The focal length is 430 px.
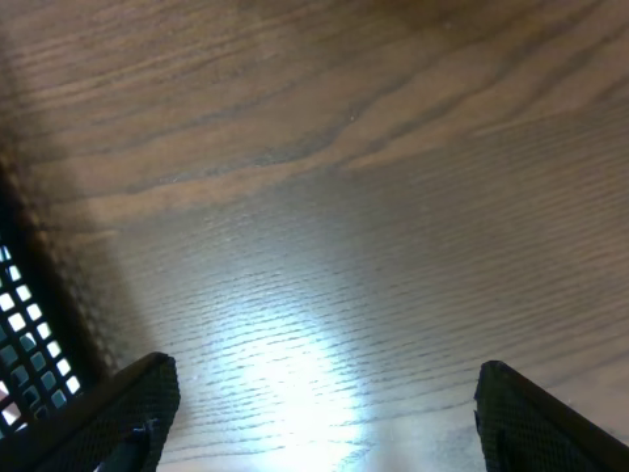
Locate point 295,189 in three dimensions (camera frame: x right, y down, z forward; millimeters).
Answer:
(-11, -27, 247)

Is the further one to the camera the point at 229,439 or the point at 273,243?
the point at 229,439

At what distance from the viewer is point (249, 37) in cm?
23.0

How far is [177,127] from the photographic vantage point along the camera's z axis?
0.796ft

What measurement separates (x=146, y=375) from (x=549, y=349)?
0.26m

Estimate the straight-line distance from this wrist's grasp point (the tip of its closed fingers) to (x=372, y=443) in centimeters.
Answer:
21.6

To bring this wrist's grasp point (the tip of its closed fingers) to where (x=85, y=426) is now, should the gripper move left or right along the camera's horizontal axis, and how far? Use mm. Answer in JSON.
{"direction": "left", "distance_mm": 35}

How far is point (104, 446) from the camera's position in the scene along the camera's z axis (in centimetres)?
6.7

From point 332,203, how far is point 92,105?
0.15 metres

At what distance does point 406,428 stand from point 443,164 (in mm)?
171

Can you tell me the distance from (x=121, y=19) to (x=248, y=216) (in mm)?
128

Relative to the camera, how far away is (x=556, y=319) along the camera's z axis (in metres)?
0.26

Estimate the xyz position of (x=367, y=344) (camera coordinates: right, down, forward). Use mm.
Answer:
(33, 68, 266)

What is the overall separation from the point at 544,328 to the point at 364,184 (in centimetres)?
14.3

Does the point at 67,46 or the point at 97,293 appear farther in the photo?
the point at 97,293

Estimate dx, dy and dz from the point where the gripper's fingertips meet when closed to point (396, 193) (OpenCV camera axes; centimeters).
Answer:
(4.5, -5.9, 15.0)

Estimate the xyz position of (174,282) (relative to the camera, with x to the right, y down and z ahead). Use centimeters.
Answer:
(-8.6, 2.9, 26.3)

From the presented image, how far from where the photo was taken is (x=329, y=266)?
256 mm

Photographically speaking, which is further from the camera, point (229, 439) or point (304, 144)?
point (229, 439)

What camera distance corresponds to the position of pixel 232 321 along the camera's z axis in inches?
10.51

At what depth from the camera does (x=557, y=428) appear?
64 mm

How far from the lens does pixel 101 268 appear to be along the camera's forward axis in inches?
10.38

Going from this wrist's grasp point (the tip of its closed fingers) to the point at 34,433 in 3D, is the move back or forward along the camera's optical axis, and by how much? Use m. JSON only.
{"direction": "back", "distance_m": 0.036}

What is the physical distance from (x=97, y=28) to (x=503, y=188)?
0.24 m

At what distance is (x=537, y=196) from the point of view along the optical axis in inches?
9.46
